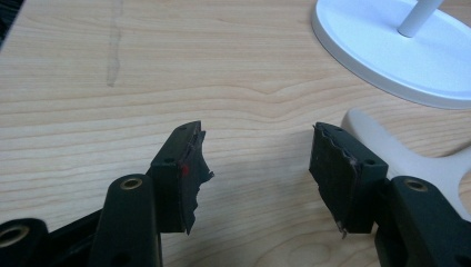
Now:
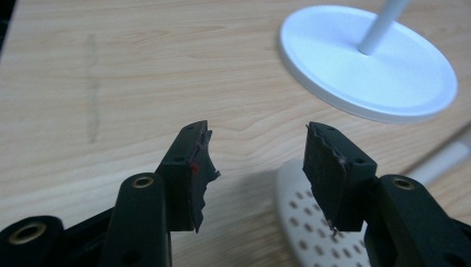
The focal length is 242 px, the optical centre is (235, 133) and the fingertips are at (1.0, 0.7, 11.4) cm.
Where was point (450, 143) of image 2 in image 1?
out of view
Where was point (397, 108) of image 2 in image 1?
[441, 91]
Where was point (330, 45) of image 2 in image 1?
[368, 24]
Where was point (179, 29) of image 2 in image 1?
out of view
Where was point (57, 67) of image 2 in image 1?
[81, 13]
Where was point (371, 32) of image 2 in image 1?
[411, 17]
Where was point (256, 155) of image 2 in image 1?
[283, 119]
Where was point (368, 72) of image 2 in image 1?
[408, 53]
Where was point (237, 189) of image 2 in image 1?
[262, 150]
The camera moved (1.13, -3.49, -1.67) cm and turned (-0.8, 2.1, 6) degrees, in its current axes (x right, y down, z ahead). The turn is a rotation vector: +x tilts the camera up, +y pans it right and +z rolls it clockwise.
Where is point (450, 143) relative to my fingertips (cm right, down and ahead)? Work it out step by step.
Match in image 1: out of view, so can't triangulate
Estimated depth: about 23.3 cm
Right of the camera: about 20.9 cm
Down from the camera: about 0.9 cm
Offset = (right, down, depth) - fingertips = (20.9, 0.9, 23.3) - (1.0, 0.7, 11.4) = (19.9, 0.2, 11.9) cm
Between the fingers? no
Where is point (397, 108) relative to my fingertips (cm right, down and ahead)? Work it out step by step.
Match in image 1: (441, 91)
Lens distortion: small
With the camera's turn undone = (441, 91) rotated by (0.8, -2.1, -6) degrees = (421, 68)
Shift in y = 68 - 108 = -40 px
Pixels from centre = 68 - 133 = -65 px
Depth = (focal length * move down - pixels from centre * move ahead) / shift = (242 * (-3.49) - (-65) * (-1.67)) / (-40) = (-844.58 - 108.55) / (-40) = -953.13 / (-40) = 23.8 cm
Right of the camera = (x - centre x) * depth / focal length = (397 - 235) * 23.8 / 242 = 15.9 cm
Down from the camera = (y - centre y) * depth / focal length = (108 - 133) * 23.8 / 242 = -2.5 cm
Offset = (right, down, depth) - fingertips = (15.9, -2.5, 23.8) - (1.0, 0.7, 11.4) = (14.9, -3.2, 12.4) cm
Between the fingers? no
